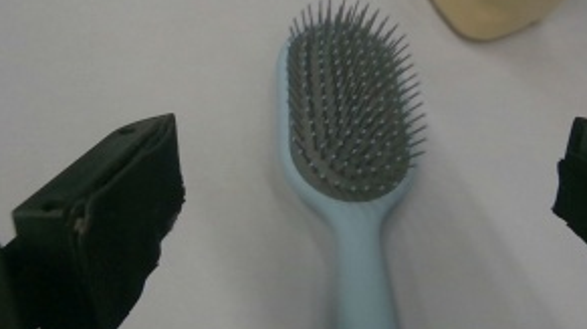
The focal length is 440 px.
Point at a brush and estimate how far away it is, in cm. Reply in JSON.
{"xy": [349, 140], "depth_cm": 21.0}
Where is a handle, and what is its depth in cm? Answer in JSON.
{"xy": [368, 323], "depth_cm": 18.0}
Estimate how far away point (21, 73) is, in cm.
23.2
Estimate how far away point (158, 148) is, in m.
0.08
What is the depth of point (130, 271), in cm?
7.1
